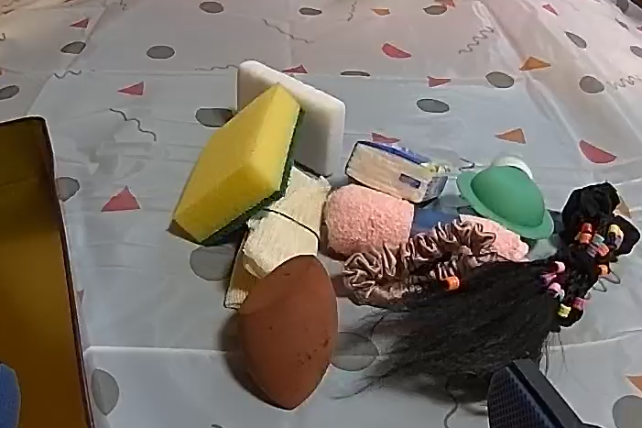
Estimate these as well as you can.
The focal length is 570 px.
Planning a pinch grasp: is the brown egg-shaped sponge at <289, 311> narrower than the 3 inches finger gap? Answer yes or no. Yes
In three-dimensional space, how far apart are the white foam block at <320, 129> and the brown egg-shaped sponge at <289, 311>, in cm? 17 centimeters
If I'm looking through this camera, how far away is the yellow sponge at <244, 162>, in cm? 32 centimeters
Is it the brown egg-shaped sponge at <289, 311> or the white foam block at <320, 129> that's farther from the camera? The white foam block
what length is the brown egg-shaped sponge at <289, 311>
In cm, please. 7 centimeters
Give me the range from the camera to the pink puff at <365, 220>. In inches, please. 13 inches
